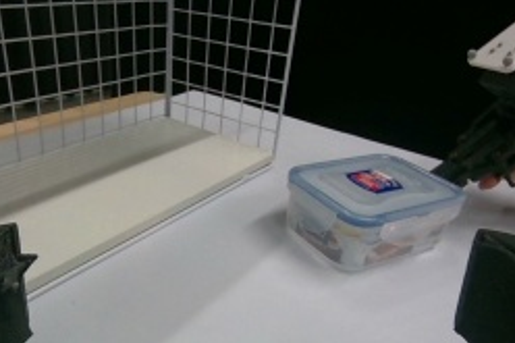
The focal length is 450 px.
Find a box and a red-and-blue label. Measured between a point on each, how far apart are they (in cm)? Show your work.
Box: pixel (372, 206), depth ≈ 32.0 cm
Red-and-blue label: pixel (368, 179), depth ≈ 35.6 cm
Gap in the image plane ≈ 2.5 cm
Depth gap = 35.6 - 32.0 = 3.6 cm
Distance = sqrt(gap in the image plane^2 + depth gap^2) = sqrt(2.5^2 + 3.6^2) = 4.4 cm
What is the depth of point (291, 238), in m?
0.37
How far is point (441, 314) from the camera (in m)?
0.30
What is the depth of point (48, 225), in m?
0.33
